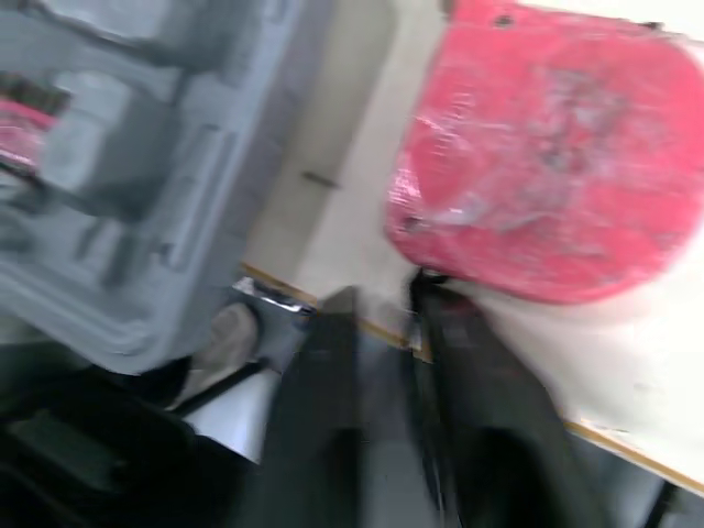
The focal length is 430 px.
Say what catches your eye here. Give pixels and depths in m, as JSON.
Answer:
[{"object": "glossy red tape measure", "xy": [561, 154], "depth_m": 0.080}]

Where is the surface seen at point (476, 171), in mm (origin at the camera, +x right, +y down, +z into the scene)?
(24, -18, 85)

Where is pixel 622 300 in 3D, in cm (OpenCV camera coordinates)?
(5.4, 0.7, 8.5)

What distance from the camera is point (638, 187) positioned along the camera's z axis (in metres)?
0.077

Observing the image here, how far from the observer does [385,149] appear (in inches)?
3.93

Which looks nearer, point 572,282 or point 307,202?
point 572,282

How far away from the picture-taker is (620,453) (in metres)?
0.088

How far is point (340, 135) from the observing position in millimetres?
103

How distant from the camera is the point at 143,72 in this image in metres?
0.116

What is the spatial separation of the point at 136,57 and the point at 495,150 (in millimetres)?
99

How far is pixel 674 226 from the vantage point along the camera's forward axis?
0.248 ft

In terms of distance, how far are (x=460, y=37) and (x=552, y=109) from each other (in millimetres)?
24

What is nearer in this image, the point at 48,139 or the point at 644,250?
the point at 644,250

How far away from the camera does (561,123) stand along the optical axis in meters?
0.080

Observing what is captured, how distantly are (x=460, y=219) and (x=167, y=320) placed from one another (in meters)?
0.068

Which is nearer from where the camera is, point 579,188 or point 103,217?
point 579,188

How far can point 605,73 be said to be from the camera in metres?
0.078
